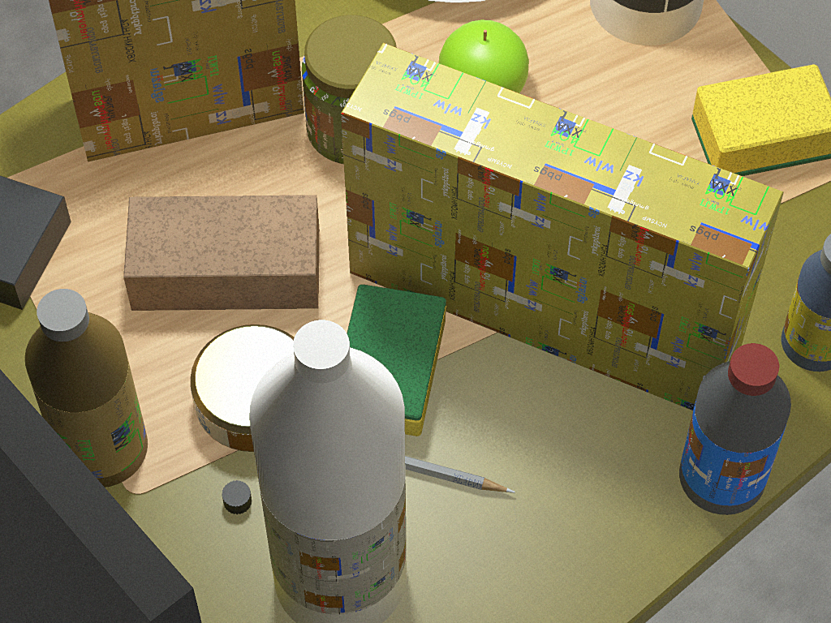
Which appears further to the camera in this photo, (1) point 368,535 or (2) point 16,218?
(2) point 16,218

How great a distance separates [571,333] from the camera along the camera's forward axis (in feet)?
4.637

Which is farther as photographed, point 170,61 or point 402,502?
point 170,61

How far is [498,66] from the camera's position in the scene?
1.508 meters

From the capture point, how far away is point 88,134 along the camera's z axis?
1.504 metres

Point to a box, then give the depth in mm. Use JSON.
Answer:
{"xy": [551, 225], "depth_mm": 1312}

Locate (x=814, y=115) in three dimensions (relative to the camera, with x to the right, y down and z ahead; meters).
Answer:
(0.291, -0.143, 1.505)

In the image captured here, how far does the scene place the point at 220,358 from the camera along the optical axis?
55.45 inches

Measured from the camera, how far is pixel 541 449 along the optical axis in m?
1.413

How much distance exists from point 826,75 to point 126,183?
0.940 metres

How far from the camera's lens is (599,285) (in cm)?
134.7

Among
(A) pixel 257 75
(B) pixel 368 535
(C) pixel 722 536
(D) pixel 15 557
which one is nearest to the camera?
(D) pixel 15 557

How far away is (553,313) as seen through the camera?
1402 millimetres

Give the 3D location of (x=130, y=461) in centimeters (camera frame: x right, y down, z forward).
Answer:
(-19.2, 10.1, 138.7)

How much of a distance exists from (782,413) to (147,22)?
0.505m

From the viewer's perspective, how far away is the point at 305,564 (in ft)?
4.102

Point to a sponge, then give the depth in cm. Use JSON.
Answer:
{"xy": [764, 121], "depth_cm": 150.2}

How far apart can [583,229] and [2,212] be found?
1.428 ft

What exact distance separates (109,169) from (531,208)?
0.375 metres
